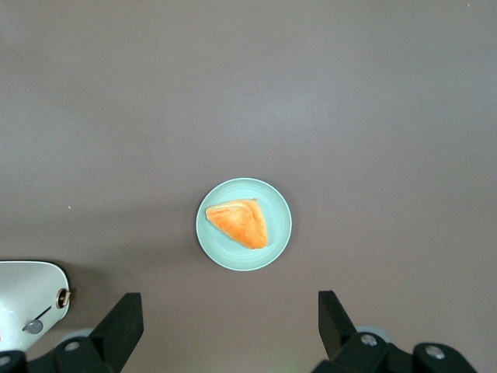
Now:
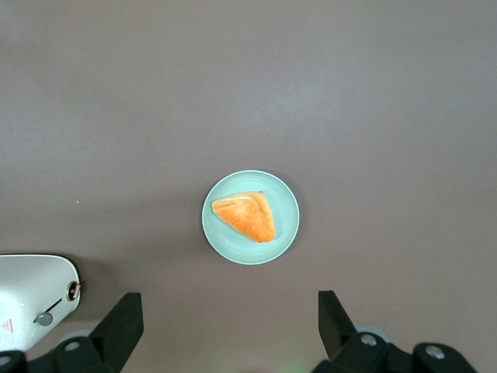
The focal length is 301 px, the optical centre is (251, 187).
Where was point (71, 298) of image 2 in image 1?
[61, 306]
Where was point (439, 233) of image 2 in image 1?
[425, 240]
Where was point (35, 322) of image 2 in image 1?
[24, 330]
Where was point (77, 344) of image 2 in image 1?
on the gripper
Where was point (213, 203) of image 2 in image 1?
[208, 210]
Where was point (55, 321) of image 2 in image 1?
[44, 329]
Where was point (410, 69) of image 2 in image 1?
[397, 84]
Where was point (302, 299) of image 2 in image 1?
[293, 305]
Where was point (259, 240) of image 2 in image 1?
[252, 247]
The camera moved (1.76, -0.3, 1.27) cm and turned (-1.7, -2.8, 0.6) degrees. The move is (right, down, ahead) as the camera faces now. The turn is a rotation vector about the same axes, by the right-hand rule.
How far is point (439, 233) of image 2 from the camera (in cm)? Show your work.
Same point in image 1: (425, 240)
Lens distortion: small
Without the rotation = (425, 240) rotated by (1.7, 2.8, -0.6) degrees = (445, 230)
Shift in x = 445 - 439 = 6 px, too small to triangulate
Depth ~ 64.9 cm
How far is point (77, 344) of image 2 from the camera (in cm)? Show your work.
Same point in image 1: it moves with the camera, so can't triangulate
Depth ~ 9.5 cm
